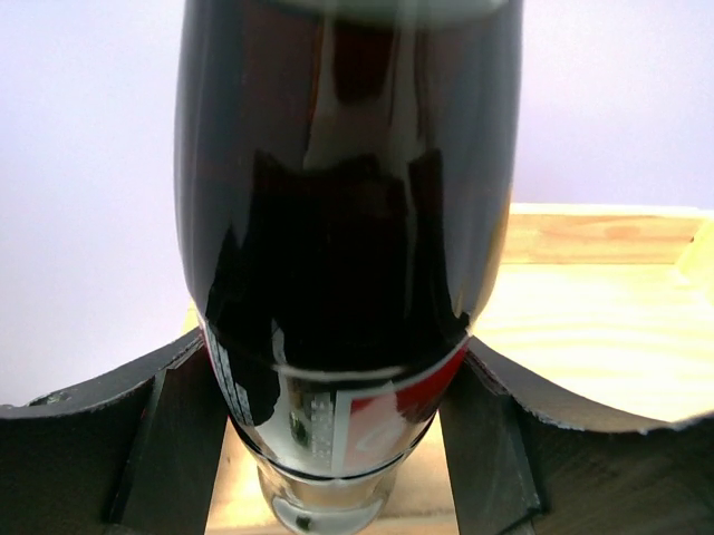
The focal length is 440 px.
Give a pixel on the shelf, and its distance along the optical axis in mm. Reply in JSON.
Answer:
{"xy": [591, 312], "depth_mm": 330}

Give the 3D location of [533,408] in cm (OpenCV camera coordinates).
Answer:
(2.9, 2.3, 7.1)

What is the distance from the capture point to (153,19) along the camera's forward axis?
0.334 meters

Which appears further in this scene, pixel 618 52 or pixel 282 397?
pixel 618 52

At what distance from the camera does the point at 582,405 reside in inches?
2.95

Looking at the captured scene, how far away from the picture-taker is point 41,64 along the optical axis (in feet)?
1.126

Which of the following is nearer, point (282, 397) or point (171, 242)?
point (282, 397)

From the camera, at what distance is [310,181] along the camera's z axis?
0.201ft

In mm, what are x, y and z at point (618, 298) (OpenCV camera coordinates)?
(210, 22, 345)

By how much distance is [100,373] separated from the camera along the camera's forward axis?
58.4 cm

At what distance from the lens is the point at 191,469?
10.2 cm

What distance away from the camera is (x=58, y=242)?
0.447 meters

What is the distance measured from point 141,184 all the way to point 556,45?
393 mm

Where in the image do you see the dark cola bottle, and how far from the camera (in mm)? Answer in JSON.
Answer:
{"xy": [346, 223], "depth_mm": 64}

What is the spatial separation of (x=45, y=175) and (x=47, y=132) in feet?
0.147

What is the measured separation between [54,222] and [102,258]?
56 millimetres

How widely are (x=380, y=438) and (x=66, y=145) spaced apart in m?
0.416

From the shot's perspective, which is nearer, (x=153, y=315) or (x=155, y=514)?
(x=155, y=514)

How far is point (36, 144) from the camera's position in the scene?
0.381 meters
